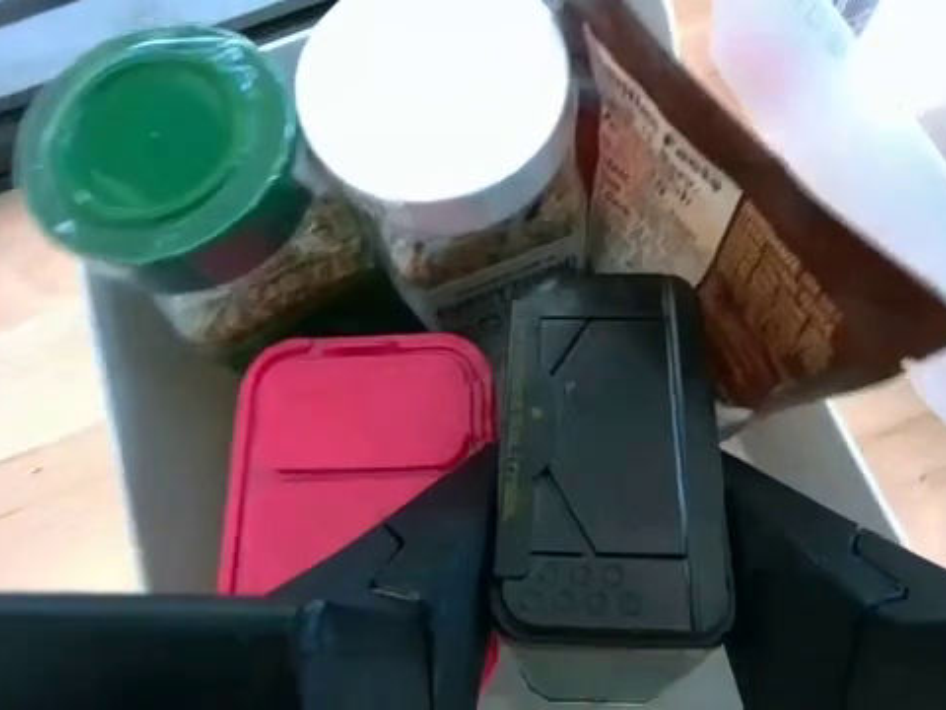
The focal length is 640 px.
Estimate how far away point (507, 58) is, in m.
0.100
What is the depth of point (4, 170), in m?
0.222
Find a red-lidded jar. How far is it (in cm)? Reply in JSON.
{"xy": [359, 444], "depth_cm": 11.1}
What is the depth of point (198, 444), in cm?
12.8
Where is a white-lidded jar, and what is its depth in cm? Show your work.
Location: (434, 99)
Edge pixels: (337, 182), (572, 155)
Size in pixels = sqrt((572 - 337)^2 + (182 - 155)^2) = 237 px
True size: about 3.8 cm
Depth = focal length * true size / size in pixels = 640 * 3.8 / 237 = 10.3 cm
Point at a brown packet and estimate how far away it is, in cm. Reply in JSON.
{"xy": [730, 235], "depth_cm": 9.6}
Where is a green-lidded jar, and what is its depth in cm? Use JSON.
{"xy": [160, 146], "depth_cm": 10.0}
